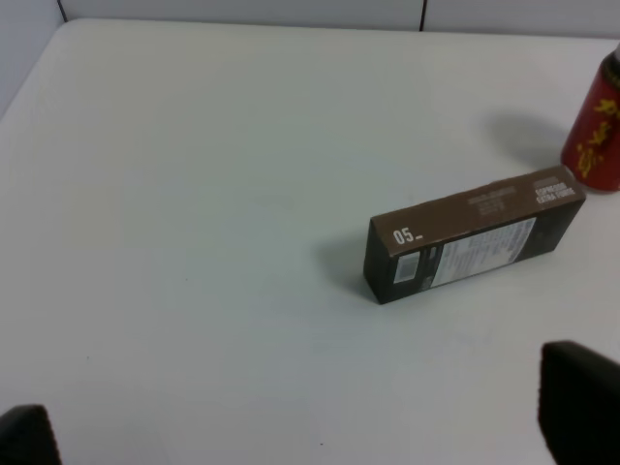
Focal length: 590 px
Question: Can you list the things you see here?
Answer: A dark brown box, part of a red can, a white tabletop, and dark gripper tips

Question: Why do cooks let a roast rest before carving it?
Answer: So the juices stay in the meat

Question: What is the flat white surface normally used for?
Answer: Putting things on

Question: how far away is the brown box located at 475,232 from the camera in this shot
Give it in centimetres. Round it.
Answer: approximately 39 centimeters

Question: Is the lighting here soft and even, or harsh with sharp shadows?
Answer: Soft, with faint shadows

